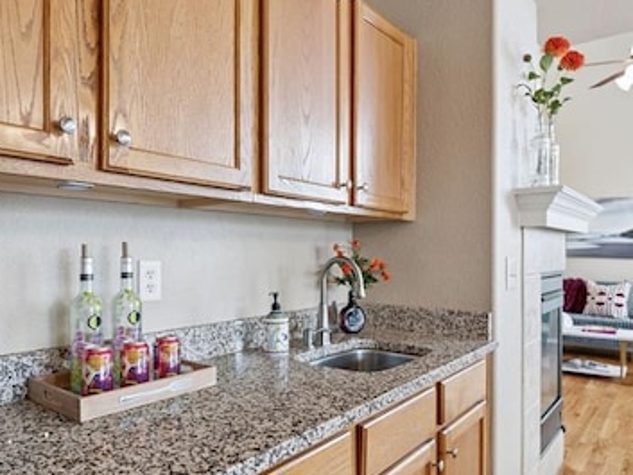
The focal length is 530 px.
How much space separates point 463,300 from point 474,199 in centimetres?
39

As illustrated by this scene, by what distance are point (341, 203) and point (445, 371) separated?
24.3 inches

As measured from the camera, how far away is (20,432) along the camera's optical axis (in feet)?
3.08

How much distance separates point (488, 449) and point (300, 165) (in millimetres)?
1317

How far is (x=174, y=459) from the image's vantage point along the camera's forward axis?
85 cm

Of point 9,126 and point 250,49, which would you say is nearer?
point 9,126

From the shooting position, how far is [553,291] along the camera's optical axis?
2.84 metres

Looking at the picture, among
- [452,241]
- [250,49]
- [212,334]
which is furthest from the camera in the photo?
[452,241]

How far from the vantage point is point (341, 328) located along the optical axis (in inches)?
81.2

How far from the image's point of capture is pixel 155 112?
1111mm

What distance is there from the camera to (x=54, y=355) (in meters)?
1.22

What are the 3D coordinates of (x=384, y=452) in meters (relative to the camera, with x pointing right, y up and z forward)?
(0.17, -0.54, 1.30)

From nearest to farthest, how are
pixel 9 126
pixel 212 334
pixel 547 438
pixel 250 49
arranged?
1. pixel 9 126
2. pixel 250 49
3. pixel 212 334
4. pixel 547 438

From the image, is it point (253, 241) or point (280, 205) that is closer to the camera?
point (280, 205)

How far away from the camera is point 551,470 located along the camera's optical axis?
278 centimetres

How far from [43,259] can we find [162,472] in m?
0.67

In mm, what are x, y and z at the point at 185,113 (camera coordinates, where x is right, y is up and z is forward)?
(-299, 279, 1182)

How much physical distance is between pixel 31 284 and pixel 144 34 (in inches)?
24.6

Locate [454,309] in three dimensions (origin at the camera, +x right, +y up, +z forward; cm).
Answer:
(53, -28, 207)

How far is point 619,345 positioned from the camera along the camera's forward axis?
535 centimetres

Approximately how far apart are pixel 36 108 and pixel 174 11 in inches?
16.2

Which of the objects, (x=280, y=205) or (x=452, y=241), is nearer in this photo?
(x=280, y=205)

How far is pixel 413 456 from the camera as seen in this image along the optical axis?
144cm
